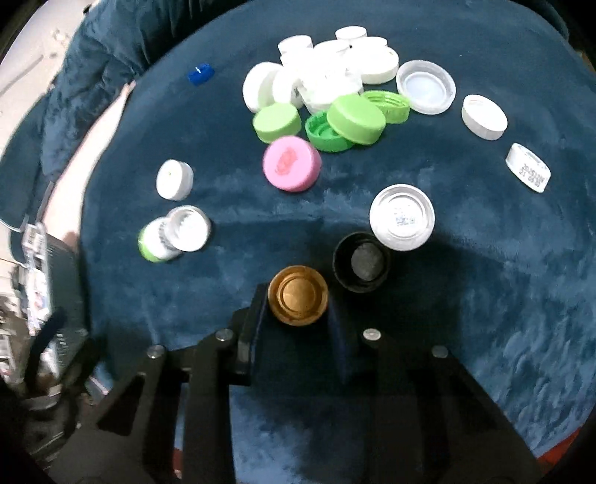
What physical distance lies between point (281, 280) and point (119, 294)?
186 millimetres

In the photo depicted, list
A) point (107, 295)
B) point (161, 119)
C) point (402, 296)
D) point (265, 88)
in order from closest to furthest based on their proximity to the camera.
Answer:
point (402, 296) → point (265, 88) → point (107, 295) → point (161, 119)

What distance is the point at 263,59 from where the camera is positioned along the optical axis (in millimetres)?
175

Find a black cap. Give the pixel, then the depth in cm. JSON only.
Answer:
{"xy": [360, 262], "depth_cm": 11.0}

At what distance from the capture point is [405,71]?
10.6 cm

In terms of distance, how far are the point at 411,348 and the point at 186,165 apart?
17.4cm

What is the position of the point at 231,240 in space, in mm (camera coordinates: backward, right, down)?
(-139, -39, 2)

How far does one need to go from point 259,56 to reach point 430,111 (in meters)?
0.176

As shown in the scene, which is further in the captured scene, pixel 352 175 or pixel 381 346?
pixel 352 175

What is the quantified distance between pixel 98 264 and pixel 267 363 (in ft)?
0.790

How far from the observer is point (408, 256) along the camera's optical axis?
0.101 metres

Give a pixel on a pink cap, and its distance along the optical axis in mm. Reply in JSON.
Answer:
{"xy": [291, 162], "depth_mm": 111}

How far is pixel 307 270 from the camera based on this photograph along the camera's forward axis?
11.0cm

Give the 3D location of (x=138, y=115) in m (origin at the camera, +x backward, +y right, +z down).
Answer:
(-0.252, -0.239, -0.186)

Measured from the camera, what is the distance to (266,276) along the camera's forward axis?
127 millimetres

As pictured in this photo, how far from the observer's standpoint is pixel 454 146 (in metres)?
0.097

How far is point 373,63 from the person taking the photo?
0.365ft

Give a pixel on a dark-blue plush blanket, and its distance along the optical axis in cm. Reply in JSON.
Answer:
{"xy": [465, 298], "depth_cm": 8.6}

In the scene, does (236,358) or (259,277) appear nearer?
(236,358)

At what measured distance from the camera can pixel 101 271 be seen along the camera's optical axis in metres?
0.196
